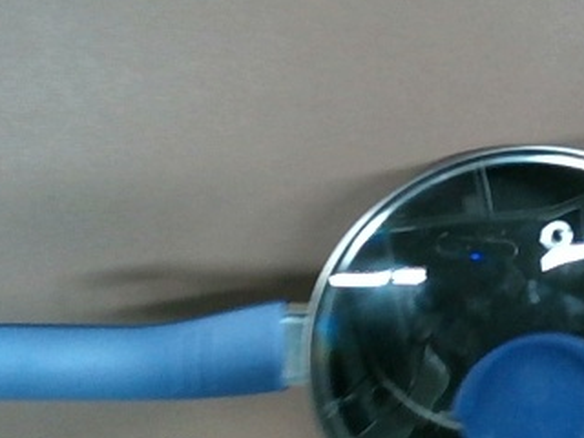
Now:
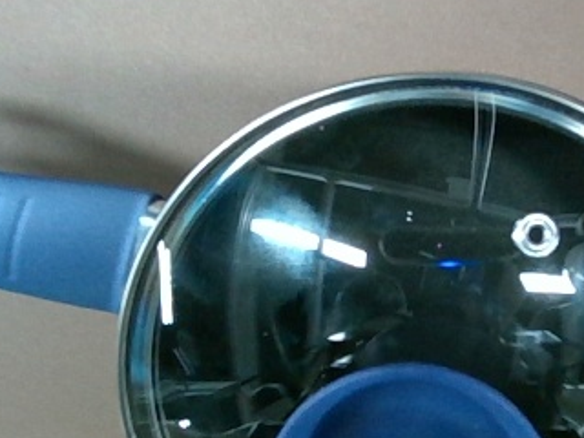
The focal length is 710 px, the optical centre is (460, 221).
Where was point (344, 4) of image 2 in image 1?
[354, 120]
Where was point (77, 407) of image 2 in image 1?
out of view
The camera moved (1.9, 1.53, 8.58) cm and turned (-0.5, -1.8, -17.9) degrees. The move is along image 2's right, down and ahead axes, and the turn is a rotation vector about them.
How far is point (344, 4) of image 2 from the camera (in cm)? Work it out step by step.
Match in image 1: (354, 120)
Lens distortion: small
Without the rotation = (354, 120) rotated by (0.5, 1.8, 17.9) degrees = (413, 90)
Shift in y = 90 - 4 = 86 px
Pixels from centre = 90 - 221 = -131 px
Depth = (focal length * move down - pixels from centre * move ahead) / shift = (710 * 1.53 - (-131) * 8.58) / 86 = (1086.3 - (-1123.98)) / 86 = 2210.28 / 86 = 25.7 cm
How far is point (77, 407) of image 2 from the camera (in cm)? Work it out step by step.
Match in image 1: out of view, so can't triangulate
Depth by eye ≈ 29.3 cm
